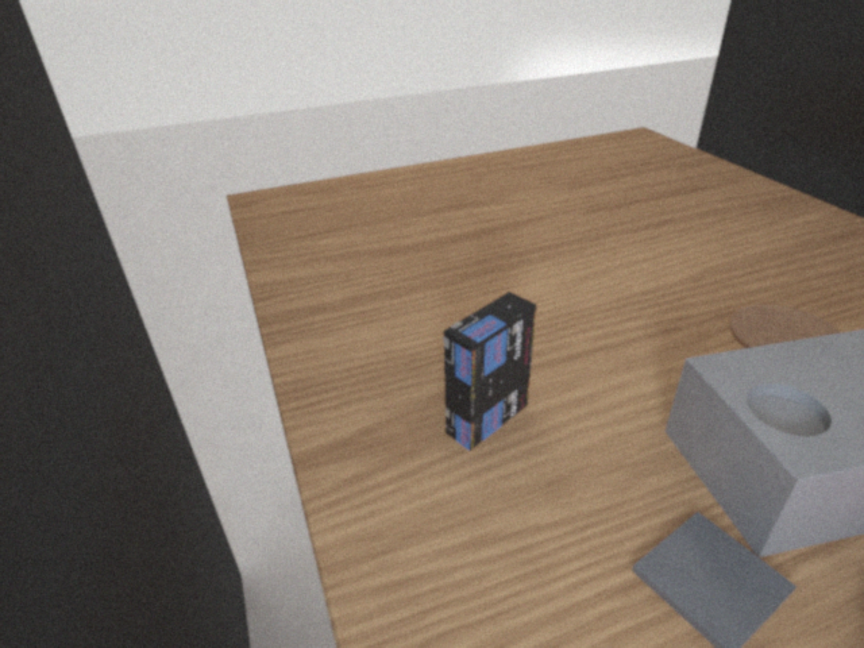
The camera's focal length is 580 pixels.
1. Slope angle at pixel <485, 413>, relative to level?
~90°
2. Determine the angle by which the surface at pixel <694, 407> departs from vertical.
~0°
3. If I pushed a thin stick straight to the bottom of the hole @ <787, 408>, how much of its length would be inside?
~0.009 metres
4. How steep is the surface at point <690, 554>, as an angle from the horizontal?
~0°
